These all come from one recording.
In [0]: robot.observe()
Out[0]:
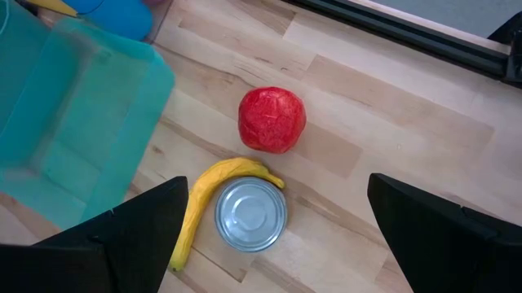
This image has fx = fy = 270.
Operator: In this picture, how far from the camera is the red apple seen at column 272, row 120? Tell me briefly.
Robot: It's roughly 27.6 centimetres from the lens.
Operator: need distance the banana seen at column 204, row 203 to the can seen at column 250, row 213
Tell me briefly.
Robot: They're about 6.2 centimetres apart.
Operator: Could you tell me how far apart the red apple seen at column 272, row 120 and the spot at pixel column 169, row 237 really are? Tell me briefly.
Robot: About 20.1 centimetres.
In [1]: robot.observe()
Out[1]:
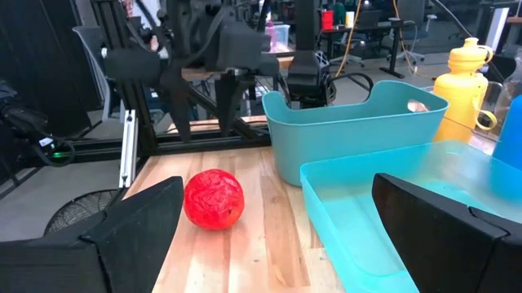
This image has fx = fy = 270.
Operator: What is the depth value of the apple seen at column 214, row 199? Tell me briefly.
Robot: Roughly 32.3 centimetres from the viewpoint.
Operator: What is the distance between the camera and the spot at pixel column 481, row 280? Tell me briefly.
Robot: Close to 6.2 centimetres.
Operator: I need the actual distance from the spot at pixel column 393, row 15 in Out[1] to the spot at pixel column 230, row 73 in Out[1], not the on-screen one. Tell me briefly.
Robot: Somewhere around 454.8 centimetres.
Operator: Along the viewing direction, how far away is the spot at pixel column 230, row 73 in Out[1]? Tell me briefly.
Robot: Roughly 31.2 centimetres from the viewpoint.
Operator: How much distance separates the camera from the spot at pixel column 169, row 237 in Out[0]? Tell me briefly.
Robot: 8.9 centimetres.
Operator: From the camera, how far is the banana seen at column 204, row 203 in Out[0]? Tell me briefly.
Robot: Looks like 32.9 centimetres.
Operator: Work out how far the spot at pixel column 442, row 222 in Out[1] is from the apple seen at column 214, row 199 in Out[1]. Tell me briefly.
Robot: 27.6 centimetres or so.
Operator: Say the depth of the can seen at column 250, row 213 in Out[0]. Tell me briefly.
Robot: Close to 31.1 centimetres.
